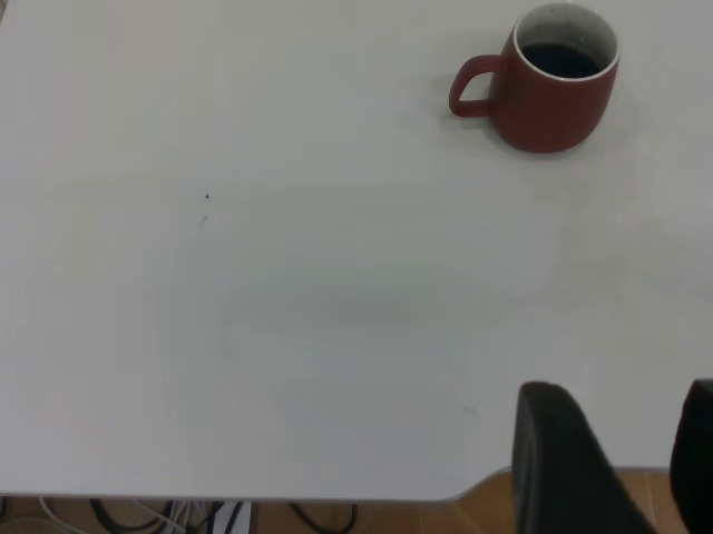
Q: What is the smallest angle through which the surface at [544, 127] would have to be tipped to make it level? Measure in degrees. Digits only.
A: 88
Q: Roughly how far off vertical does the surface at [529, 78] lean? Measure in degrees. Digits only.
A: 6
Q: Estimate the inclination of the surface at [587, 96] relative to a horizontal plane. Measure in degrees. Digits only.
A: 85
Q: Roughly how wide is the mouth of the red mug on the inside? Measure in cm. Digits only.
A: 7.5
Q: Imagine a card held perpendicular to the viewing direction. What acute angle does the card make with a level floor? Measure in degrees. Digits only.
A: 27
